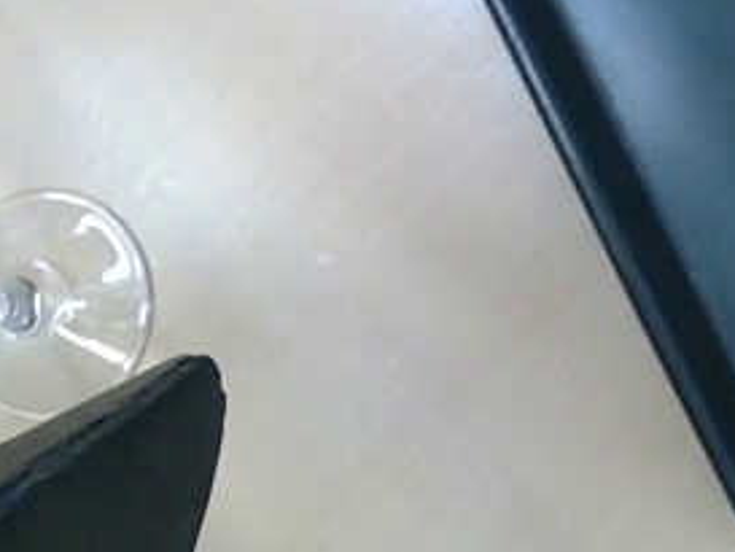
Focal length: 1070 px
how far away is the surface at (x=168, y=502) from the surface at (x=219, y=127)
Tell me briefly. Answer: About 0.202 meters, straight-line.
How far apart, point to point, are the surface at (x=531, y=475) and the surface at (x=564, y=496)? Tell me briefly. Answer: Straight line: 0.011 meters.
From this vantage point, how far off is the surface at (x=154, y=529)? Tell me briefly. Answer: That's 0.131 meters.
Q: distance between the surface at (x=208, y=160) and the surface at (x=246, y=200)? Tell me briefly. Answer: They're about 0.017 meters apart.
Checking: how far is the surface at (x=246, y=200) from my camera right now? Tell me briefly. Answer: The camera is 0.321 meters from the surface at (x=246, y=200).
